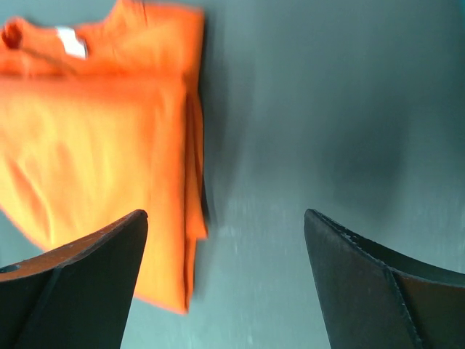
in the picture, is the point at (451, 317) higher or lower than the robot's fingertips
The point at (451, 317) is lower in the picture.
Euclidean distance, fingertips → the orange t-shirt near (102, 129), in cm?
Right now, the orange t-shirt near (102, 129) is 9.4 cm from the gripper tips.
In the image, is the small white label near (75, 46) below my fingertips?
No.
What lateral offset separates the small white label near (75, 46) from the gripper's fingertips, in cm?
Compared with the fingertips, the small white label near (75, 46) sits off to the side by 11.7 cm to the left.
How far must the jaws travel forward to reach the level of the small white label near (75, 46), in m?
Along the tool axis, the small white label near (75, 46) sits beyond the tool tip by 0.136 m.
